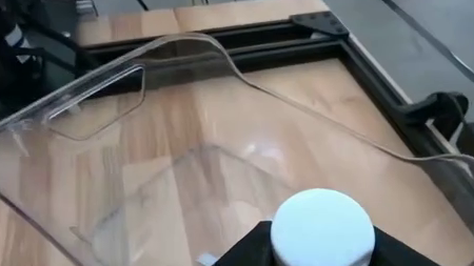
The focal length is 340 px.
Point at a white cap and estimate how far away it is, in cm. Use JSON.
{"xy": [321, 225], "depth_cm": 9.2}
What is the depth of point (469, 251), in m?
0.276
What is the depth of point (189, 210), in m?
0.285
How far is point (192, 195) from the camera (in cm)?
29.6
